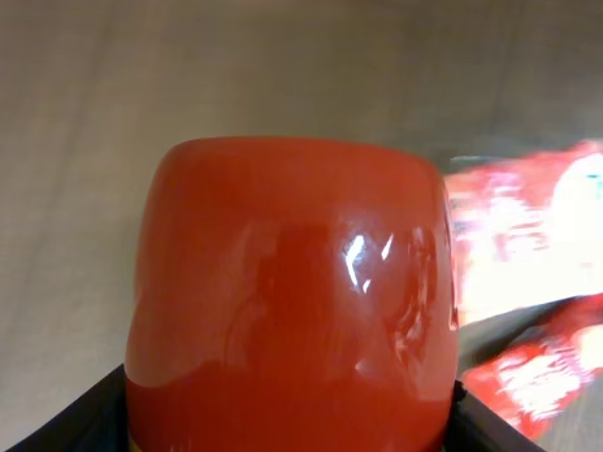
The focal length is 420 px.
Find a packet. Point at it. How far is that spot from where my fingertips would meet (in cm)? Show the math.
Where the fingertips would meet: pixel (278, 379), depth ~ 9.5 cm
Packet: pixel (550, 237), depth ~ 18.0 cm
Forward = object depth - fingertip depth = 18.0 - 9.5 = 8.5 cm
Right of the fingertips ~ 11.7 cm
Down from the fingertips ~ -3.0 cm
Distance = sqrt(forward**2 + right**2 + down**2) = sqrt(8.5**2 + 11.7**2 + (-3.0)**2) = 14.8 cm
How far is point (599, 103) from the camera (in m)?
0.190
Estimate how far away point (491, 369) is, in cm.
17.7
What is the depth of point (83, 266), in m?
0.188
